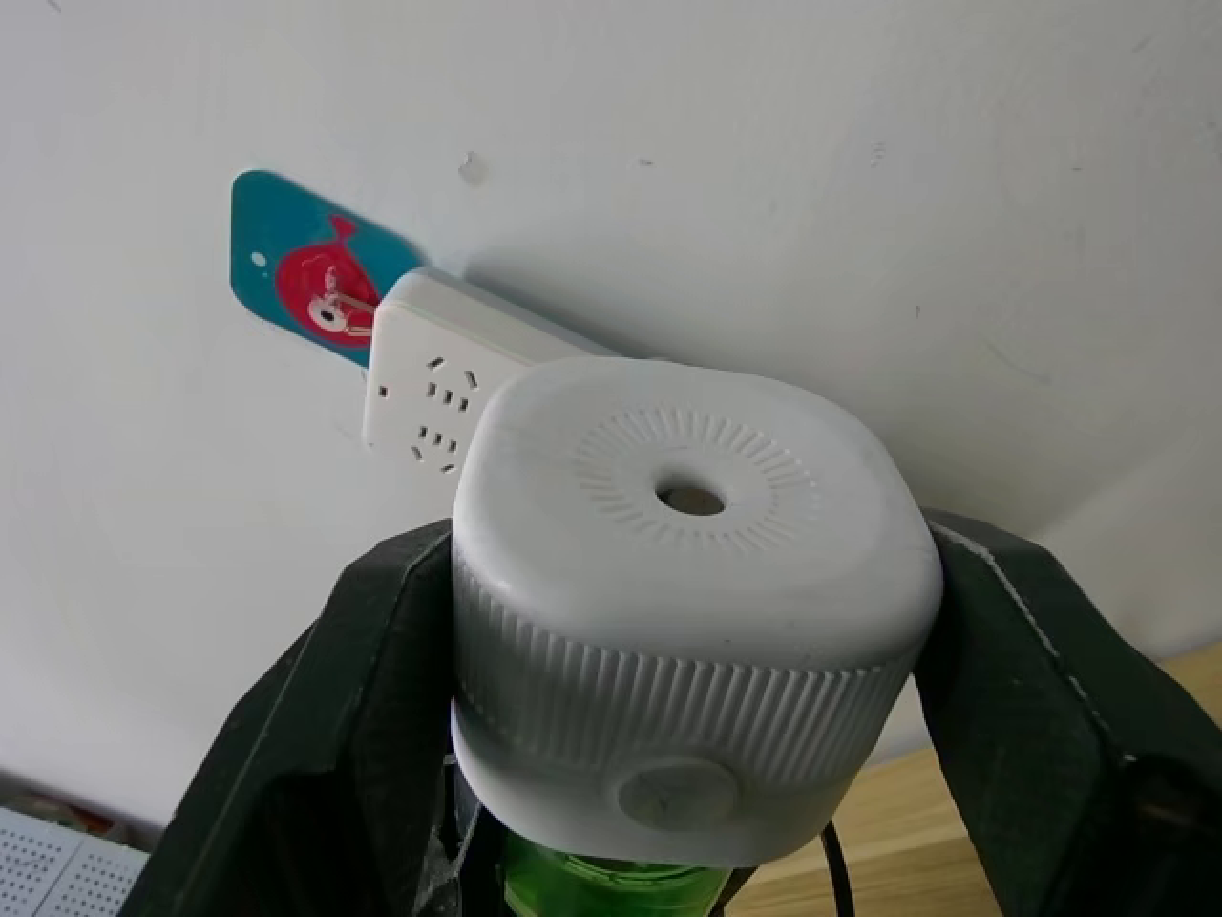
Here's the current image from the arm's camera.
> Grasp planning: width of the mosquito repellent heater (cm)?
Approx. 4.9 cm
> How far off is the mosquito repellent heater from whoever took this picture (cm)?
Approx. 7.6 cm
